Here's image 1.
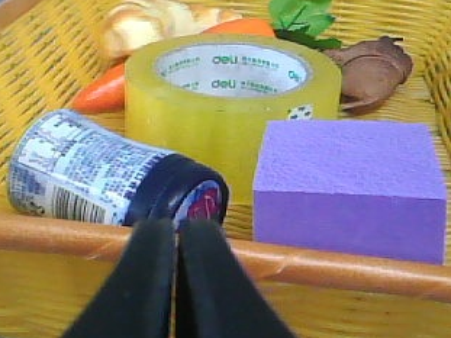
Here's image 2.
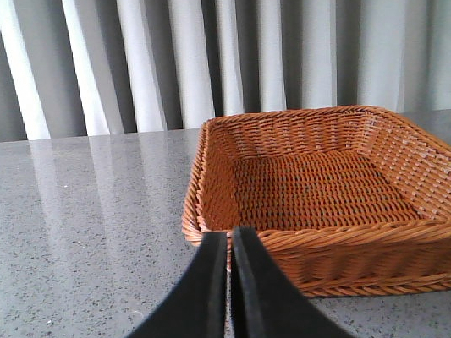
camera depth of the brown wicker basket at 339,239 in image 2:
251 mm
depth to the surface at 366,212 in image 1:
238 mm
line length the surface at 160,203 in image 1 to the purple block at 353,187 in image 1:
71 mm
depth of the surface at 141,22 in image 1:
413 mm
